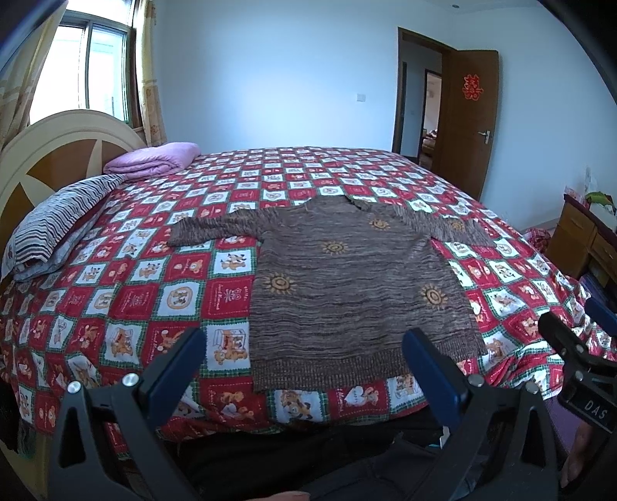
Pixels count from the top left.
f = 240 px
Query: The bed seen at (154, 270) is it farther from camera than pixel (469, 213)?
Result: no
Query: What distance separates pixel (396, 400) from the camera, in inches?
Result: 10.6 inches
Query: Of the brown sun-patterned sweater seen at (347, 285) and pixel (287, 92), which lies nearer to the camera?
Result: the brown sun-patterned sweater seen at (347, 285)
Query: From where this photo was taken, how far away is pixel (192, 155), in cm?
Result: 122.9 centimetres
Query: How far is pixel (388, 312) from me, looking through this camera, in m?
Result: 0.349 metres
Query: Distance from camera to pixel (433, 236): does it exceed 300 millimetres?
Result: yes
